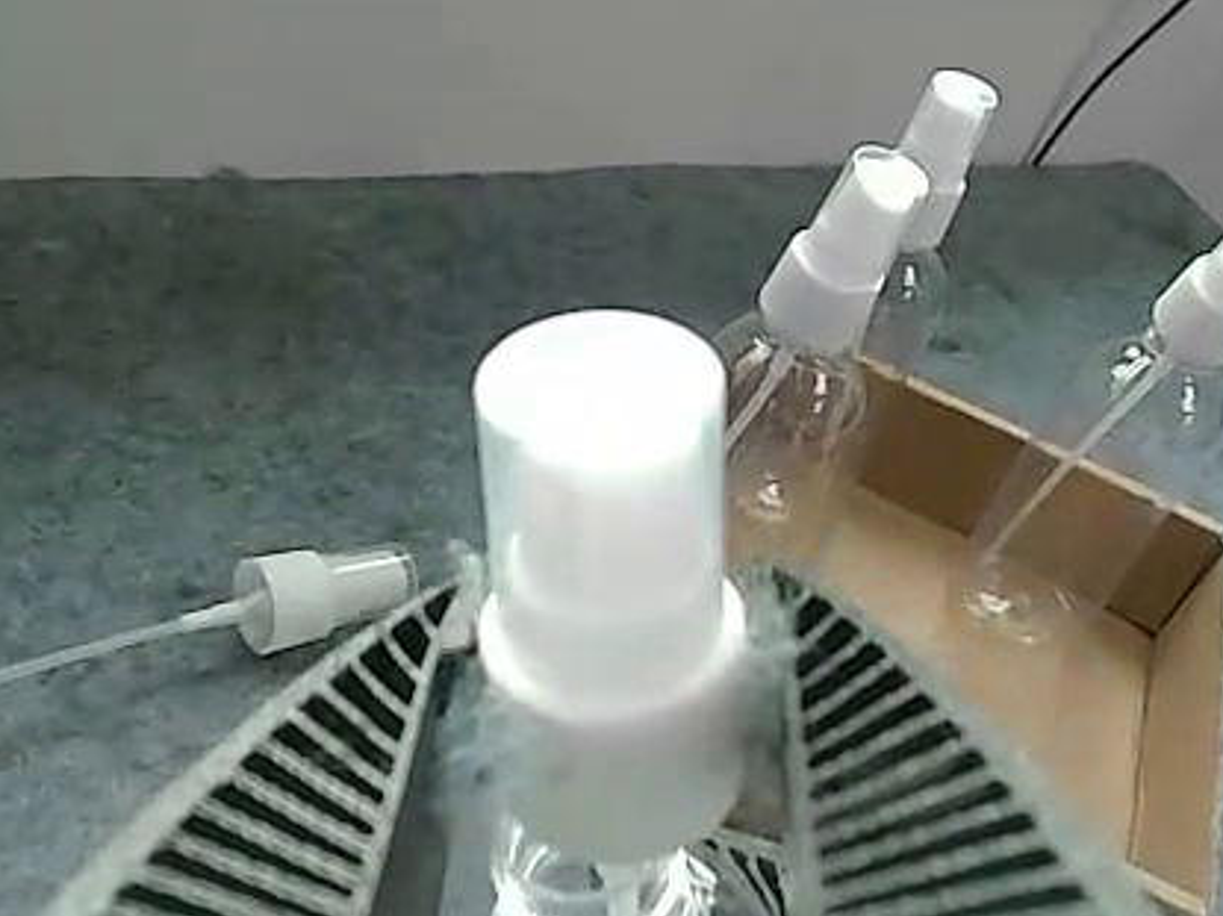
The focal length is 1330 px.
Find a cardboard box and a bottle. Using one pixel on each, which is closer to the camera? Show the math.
Cardboard box: pixel (1118, 708), depth: about 37.7 cm
Bottle: pixel (791, 354), depth: about 30.0 cm
Depths: 30.0 < 37.7
Answer: bottle
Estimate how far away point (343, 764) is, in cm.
10.7
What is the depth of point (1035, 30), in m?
0.631
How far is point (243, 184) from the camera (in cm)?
48.0
